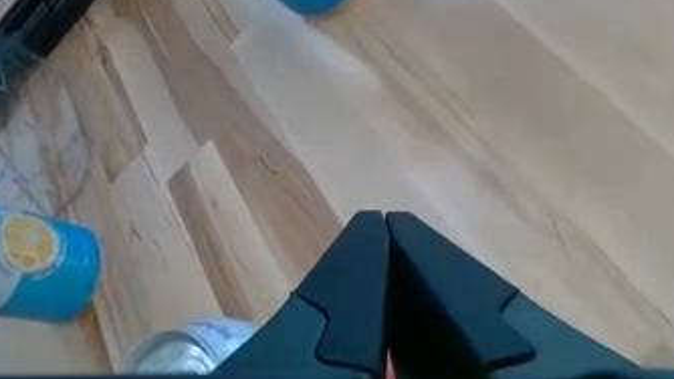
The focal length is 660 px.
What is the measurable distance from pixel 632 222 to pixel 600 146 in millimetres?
35

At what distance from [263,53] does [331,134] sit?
8.6 cm

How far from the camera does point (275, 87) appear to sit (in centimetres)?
39.8

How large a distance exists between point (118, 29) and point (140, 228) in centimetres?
18.4

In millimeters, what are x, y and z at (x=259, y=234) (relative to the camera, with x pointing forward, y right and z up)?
(373, -44, -25)

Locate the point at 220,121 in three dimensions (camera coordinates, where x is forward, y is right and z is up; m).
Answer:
(0.418, -0.075, 0.044)

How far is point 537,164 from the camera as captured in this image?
29.4cm

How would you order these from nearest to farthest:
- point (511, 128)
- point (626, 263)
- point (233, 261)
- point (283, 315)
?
point (283, 315)
point (626, 263)
point (511, 128)
point (233, 261)

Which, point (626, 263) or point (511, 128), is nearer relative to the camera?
point (626, 263)

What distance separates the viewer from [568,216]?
0.919ft

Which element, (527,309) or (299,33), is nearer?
(527,309)

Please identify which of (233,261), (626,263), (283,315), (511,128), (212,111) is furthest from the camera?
(212,111)

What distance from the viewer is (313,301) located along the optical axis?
0.074 m

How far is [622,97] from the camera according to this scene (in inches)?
10.99

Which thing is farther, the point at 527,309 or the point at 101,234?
the point at 101,234

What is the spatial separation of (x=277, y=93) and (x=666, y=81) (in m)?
0.215

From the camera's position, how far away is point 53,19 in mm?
550

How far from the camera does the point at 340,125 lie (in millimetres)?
363

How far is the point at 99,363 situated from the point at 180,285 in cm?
7.7

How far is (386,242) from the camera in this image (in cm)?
9.2

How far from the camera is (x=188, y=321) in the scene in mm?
386

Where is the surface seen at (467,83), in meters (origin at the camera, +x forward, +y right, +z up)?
(0.324, 0.065, 0.053)
